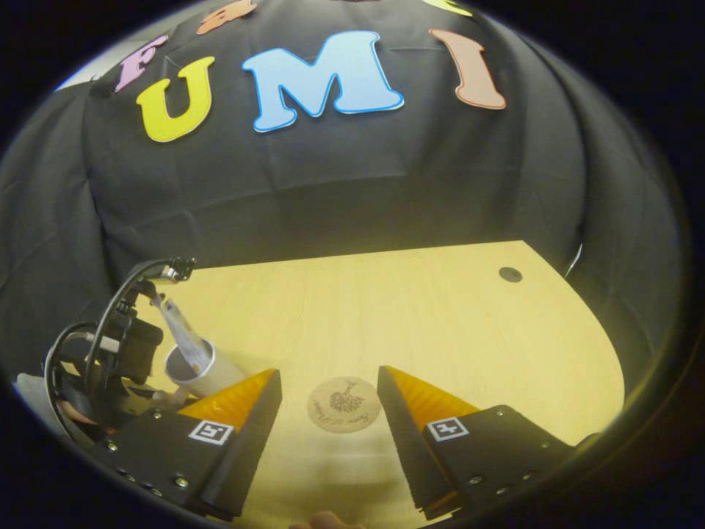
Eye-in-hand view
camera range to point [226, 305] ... 16.9 in
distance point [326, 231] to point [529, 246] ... 24.1 in
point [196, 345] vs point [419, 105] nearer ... point [196, 345]
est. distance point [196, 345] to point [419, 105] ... 24.5 in
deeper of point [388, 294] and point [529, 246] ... point [529, 246]
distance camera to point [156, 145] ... 17.0 in
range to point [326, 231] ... 23.7 in
